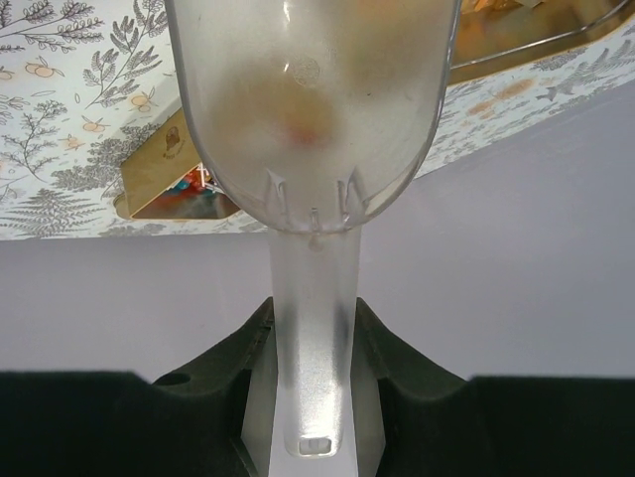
<question>From where this photo was taken, how far away is point (x=206, y=315)? Tell me briefly.</question>
<answer>That's 68.9 cm.</answer>
<question>Estimate how far point (x=68, y=51) lies from point (x=306, y=328) in the physical scene. Tell me briefly.</question>
<answer>Around 21.8 cm.</answer>
<question>how far away is point (x=170, y=208) from the camera in this shot
Tell me briefly.</question>
<answer>Estimated at 41.2 cm.</answer>
<question>Distance from camera to point (x=9, y=320) minus distance to point (x=68, y=51): what is it? Tell me briefly.</question>
<answer>Point (x=9, y=320) is farther by 25.9 cm.</answer>
<question>For this image, determine the depth of point (x=306, y=328). Tell me briefly.</question>
<answer>10.8 cm from the camera.</answer>
<question>Which sits further from the lens, point (x=610, y=70) or point (x=92, y=358)? Tell me briefly.</question>
<answer>Point (x=92, y=358), I'd say.</answer>
